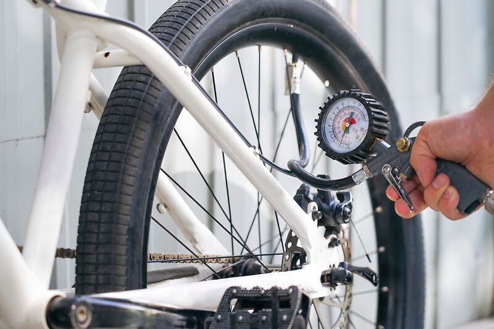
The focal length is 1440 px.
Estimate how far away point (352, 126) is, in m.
1.491
